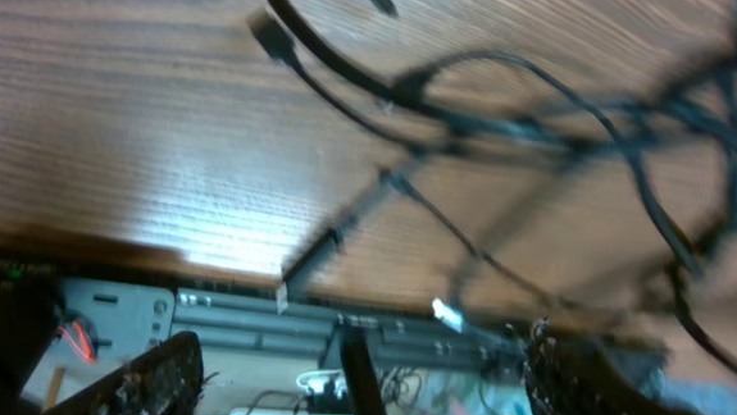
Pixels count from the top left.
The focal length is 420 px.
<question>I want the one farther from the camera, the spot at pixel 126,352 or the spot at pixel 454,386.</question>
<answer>spot at pixel 454,386</answer>
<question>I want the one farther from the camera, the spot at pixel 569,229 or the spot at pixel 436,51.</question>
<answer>spot at pixel 569,229</answer>
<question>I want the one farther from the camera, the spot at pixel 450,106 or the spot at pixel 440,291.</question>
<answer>spot at pixel 440,291</answer>
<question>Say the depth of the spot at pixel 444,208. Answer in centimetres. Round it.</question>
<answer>35</answer>
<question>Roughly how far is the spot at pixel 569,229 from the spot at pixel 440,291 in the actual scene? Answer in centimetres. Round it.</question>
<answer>14</answer>
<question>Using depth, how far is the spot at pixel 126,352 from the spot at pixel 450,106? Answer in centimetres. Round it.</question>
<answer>30</answer>
